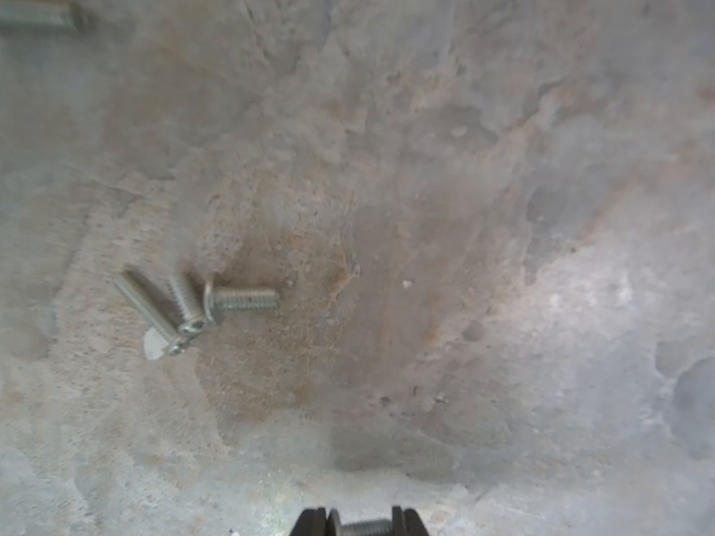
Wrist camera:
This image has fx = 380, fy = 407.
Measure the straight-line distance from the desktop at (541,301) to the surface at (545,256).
0.9 cm.

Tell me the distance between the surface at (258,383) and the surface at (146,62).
7.0 cm.

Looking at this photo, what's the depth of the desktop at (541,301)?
8.1 cm.

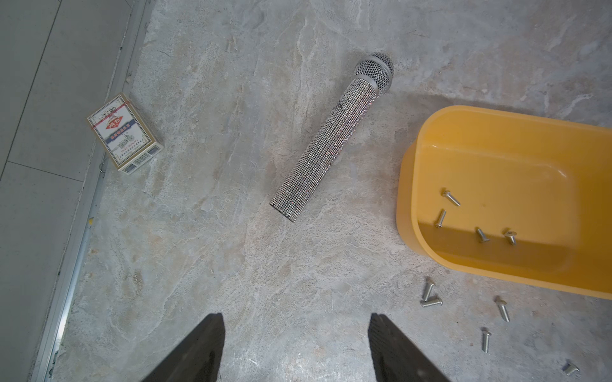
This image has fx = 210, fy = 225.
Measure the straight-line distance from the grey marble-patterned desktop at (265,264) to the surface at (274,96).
21.7 cm.

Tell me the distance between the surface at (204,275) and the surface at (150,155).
16.6 cm.

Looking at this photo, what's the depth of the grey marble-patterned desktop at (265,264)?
26.9 cm.

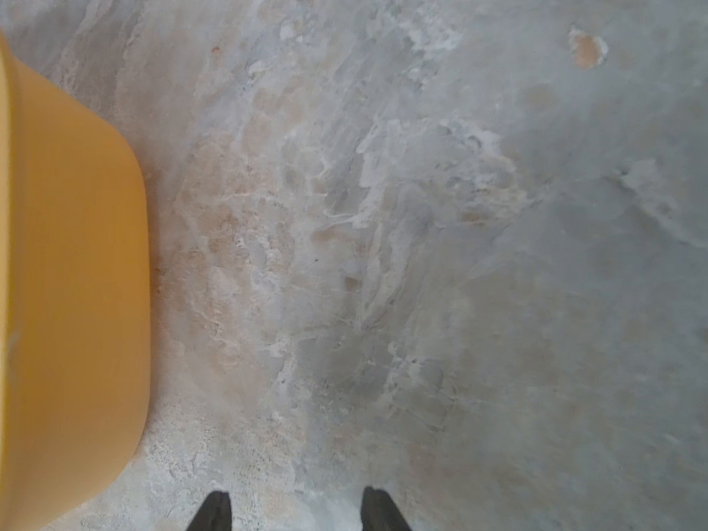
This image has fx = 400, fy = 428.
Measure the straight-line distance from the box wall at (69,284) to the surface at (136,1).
13.6 cm.

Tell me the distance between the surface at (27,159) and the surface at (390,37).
11.5 cm.

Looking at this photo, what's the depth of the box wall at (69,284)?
10.1 cm.

